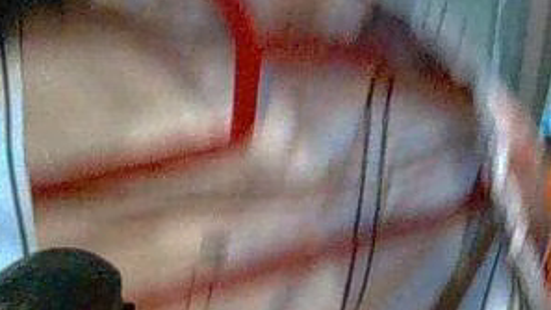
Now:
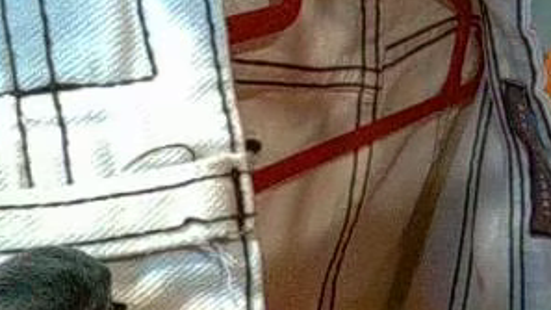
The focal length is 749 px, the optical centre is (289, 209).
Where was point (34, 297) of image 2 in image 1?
on the gripper
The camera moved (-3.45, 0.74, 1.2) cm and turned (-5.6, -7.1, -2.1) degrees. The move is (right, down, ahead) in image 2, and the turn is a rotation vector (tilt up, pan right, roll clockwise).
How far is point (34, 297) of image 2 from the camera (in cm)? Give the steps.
In image 1: it moves with the camera, so can't triangulate
Estimated depth ≈ 8.2 cm
